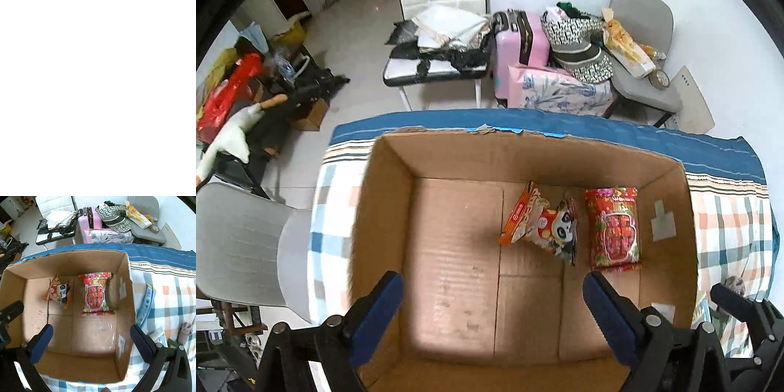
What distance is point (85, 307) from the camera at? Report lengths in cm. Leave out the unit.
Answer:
21
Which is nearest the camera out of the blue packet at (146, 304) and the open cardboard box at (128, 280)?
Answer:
open cardboard box
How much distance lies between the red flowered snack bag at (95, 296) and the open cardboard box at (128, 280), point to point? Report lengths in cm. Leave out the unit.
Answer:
9
